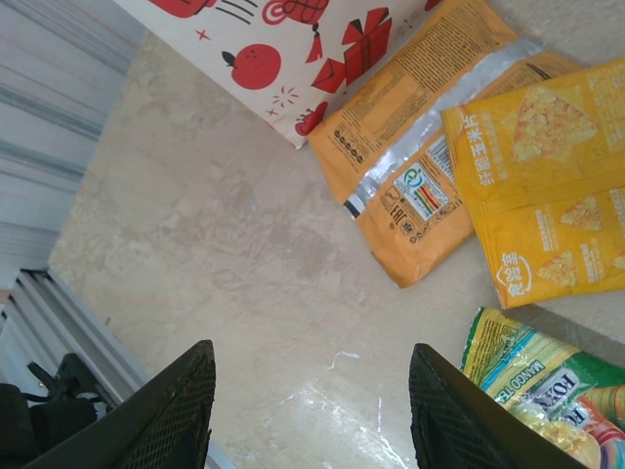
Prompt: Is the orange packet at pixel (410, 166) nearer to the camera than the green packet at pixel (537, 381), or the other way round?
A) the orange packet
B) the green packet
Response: B

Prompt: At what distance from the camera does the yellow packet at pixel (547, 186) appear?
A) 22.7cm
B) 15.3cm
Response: A

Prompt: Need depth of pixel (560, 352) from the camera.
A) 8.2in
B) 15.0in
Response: A

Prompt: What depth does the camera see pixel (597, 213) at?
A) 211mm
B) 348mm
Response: A

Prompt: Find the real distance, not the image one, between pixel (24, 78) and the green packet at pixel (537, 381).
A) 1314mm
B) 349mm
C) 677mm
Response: C

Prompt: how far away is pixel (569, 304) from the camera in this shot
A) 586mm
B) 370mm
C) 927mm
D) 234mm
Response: D

